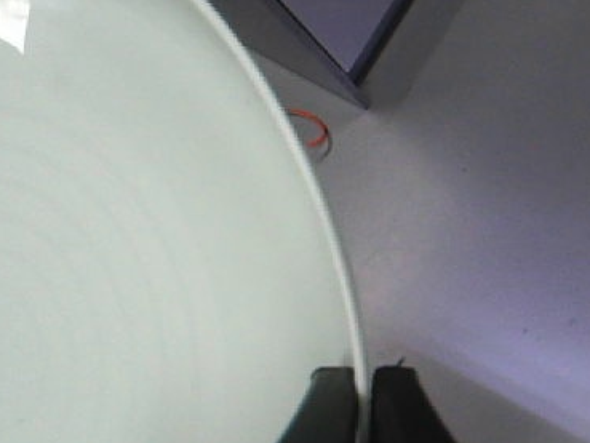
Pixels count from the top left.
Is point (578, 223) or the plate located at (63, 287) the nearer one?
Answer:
plate located at (63, 287)
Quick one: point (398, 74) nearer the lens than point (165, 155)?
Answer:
No
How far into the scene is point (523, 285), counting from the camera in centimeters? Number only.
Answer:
111.0
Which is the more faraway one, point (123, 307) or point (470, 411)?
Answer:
point (470, 411)
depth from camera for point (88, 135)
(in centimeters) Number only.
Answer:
15.6
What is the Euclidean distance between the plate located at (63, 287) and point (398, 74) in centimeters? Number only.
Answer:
121.8
